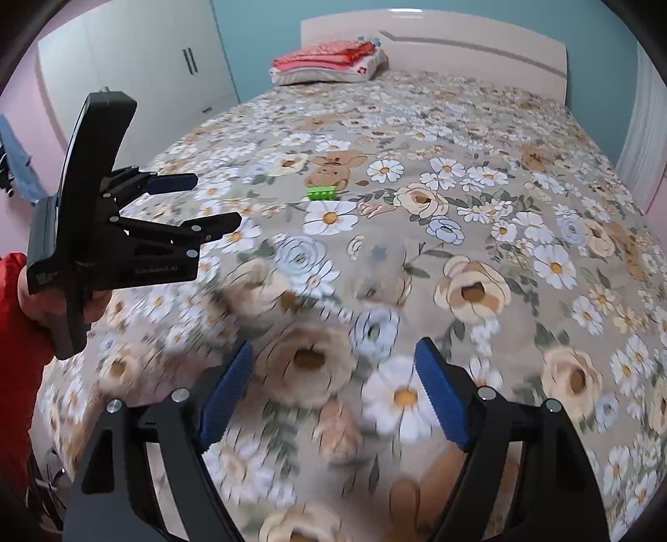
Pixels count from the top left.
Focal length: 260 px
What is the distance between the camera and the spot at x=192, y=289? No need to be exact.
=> ~0.30 m
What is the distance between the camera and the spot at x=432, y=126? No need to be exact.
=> ~0.55 m
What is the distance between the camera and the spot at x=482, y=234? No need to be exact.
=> ~0.30 m
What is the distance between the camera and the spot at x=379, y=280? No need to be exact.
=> ~0.27 m
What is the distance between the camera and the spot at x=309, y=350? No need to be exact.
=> ~0.24 m
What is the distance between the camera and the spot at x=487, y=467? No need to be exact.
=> ~0.04 m
